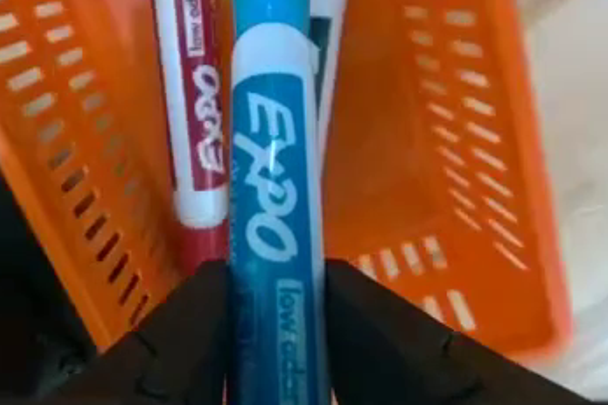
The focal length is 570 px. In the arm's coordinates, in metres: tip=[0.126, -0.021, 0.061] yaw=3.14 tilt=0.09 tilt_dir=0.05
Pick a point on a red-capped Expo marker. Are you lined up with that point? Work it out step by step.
Red-capped Expo marker: at (184, 62)
Where the gripper would land: (278, 288)
Error right in the image ≈ -0.027 m
Error up in the image ≈ 0.035 m
Image right, in the arm's axes = (cos(yaw), sin(yaw)) = (cos(3.14), sin(3.14)) = (-1.000, 0.002)
Image up, in the arm's axes = (-sin(yaw), cos(yaw)) = (-0.002, -1.000)
Move = error right × image right + error up × image up = -0.027 × (-1.000, 0.002) + 0.035 × (-0.002, -1.000) = (0.027, -0.035) m
Goal = tip + move = (0.126, -0.021) + (0.027, -0.035) = (0.153, -0.056) m
Distance to move = √(0.027² + (-0.035)²) = 0.044 m
Lined up (within 0.02 m)? 0.044 ≥ 0.02, so no
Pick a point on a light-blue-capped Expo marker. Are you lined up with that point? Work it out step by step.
Light-blue-capped Expo marker: at (268, 202)
Where the gripper would land: (278, 288)
Error right in the image ≈ -0.002 m
Error up in the image ≈ 0.021 m
Image right, in the arm's axes = (cos(yaw), sin(yaw)) = (cos(3.14), sin(3.14)) = (-1.000, 0.002)
Image up, in the arm's axes = (-sin(yaw), cos(yaw)) = (-0.002, -1.000)
Move = error right × image right + error up × image up = -0.002 × (-1.000, 0.002) + 0.021 × (-0.002, -1.000) = (0.002, -0.021) m
Goal = tip + move = (0.126, -0.021) + (0.002, -0.021) = (0.128, -0.042) m
Distance to move = √(0.002² + (-0.021)²) = 0.021 m
Lined up (within 0.02 m)? 0.021 ≥ 0.02, so no
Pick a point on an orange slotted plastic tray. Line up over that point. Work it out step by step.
Orange slotted plastic tray: at (459, 97)
Where the gripper would land: (278, 288)
Error right in the image ≈ 0.045 m
Error up in the image ≈ 0.028 m
Image right, in the arm's axes = (cos(yaw), sin(yaw)) = (cos(3.14), sin(3.14)) = (-1.000, 0.002)
Image up, in the arm's axes = (-sin(yaw), cos(yaw)) = (-0.002, -1.000)
Move = error right × image right + error up × image up = 0.045 × (-1.000, 0.002) + 0.028 × (-0.002, -1.000) = (-0.045, -0.028) m
Goal = tip + move = (0.126, -0.021) + (-0.045, -0.028) = (0.081, -0.049) m
Distance to move = √((-0.045)² + (-0.028)²) = 0.053 m
Lined up before the move (within 0.02 m)? 0.053 ≥ 0.02, so no
